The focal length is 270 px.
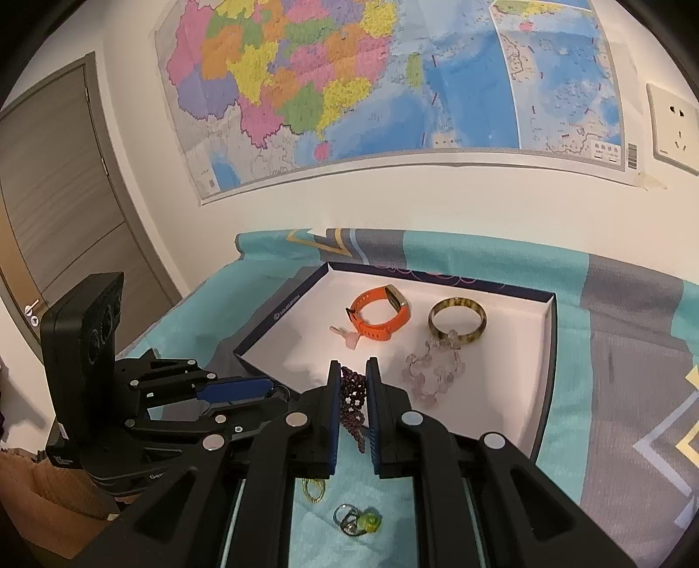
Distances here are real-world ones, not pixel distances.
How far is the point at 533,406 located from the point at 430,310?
154 mm

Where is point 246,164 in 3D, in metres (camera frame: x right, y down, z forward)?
(-0.216, -0.284, 0.468)

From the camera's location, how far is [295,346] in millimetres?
303

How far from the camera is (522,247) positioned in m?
0.274

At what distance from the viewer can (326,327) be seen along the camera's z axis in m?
0.314

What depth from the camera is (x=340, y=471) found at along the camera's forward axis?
17.8 centimetres

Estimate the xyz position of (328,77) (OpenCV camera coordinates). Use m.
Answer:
(-0.032, -0.310, 0.271)

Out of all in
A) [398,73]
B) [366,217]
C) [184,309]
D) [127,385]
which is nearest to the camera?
[127,385]

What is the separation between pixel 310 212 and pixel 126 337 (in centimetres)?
130.0

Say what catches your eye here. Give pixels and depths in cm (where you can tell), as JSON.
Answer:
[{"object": "map", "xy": [371, 88], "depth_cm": 25.9}, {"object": "purple beaded bracelet", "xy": [352, 400]}, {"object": "door", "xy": [53, 197]}]

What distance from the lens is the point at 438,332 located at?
0.250 meters

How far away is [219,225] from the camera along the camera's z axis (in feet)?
2.237

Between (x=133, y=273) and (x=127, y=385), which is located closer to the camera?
(x=127, y=385)

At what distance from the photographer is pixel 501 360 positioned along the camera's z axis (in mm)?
213

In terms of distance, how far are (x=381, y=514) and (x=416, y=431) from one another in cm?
13.2

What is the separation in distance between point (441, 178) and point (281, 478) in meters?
0.341

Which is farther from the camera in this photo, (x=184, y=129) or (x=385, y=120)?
(x=184, y=129)

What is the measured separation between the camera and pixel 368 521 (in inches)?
5.28
